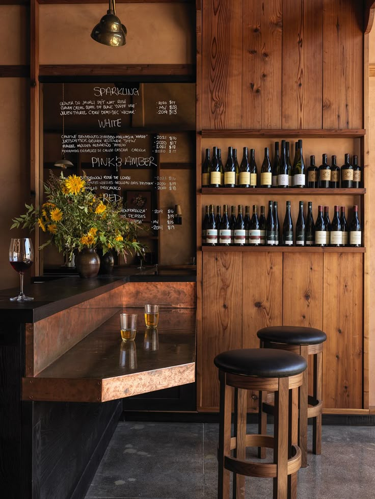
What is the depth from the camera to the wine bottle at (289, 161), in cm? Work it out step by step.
Edge pixels: (287, 141), (291, 186)
Real span parallel to the image plane ≈ 34.1 cm
Span in pixels = √((291 − 287)² + (186 − 141)²) = 45 px
Focal length ≈ 470 px
Distance = focal length × real span / span in pixels = 470 × 34.1 / 45 = 356.2 cm
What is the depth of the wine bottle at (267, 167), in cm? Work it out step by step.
Edge pixels: (268, 147), (266, 188)
Real span parallel to the image plane ≈ 30.3 cm
Span in pixels = √((268 − 266)² + (188 − 147)²) = 41 px
Distance = focal length × real span / span in pixels = 470 × 30.3 / 41 = 347.3 cm
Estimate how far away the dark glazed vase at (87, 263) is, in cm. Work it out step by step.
Edge pixels: (87, 248), (87, 278)
Real span parallel to the image plane ≈ 16.0 cm
Span in pixels = 278 − 248 = 30 px
Distance = focal length × real span / span in pixels = 470 × 16.0 / 30 = 250.7 cm
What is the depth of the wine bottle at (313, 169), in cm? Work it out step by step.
Edge pixels: (312, 155), (312, 188)
Real span parallel to the image plane ≈ 24.7 cm
Span in pixels = 188 − 155 = 33 px
Distance = focal length × real span / span in pixels = 470 × 24.7 / 33 = 351.8 cm
